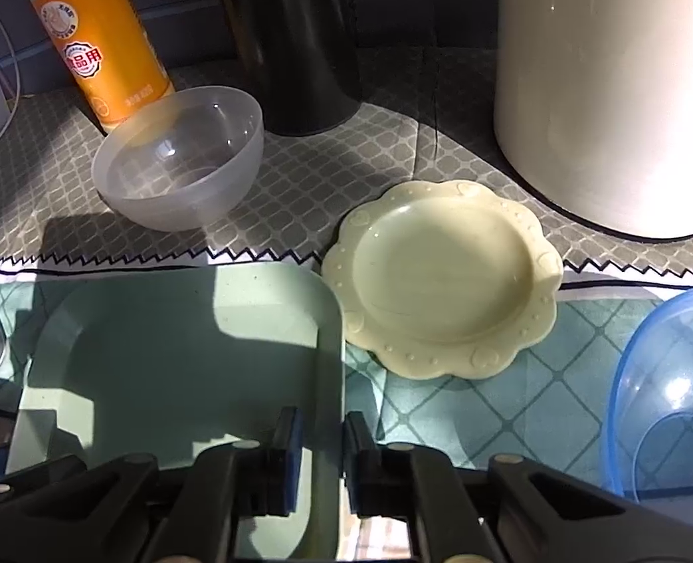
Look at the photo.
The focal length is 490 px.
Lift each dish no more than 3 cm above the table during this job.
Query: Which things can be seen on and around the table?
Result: There is a green tray, a pale yellow plate, a translucent bowl, a clear blue container, an orange container, a dark cylindrical object, a large cream-coloured container and a black gripper.
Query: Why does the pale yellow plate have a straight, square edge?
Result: It doesn't; its edge is scalloped.
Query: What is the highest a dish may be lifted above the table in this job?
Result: 3 cm
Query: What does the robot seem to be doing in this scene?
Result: Possibly handling or arranging dishes
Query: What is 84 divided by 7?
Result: 12
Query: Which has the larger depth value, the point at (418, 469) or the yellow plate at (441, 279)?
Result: the yellow plate at (441, 279)
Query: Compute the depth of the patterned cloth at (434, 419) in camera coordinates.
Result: 170 millimeters
